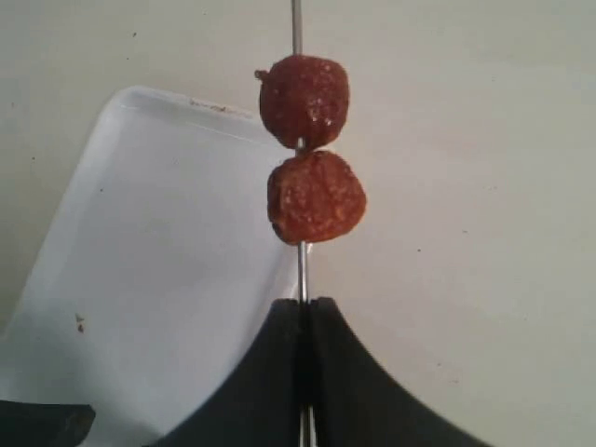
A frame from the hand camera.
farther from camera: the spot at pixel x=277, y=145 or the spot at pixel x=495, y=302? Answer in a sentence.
That's the spot at pixel x=277, y=145.
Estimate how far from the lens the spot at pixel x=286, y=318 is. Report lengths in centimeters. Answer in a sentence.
I'd say 10.4 cm.
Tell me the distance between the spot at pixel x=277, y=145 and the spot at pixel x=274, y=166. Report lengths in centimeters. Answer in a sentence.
It comes to 1.2 cm.
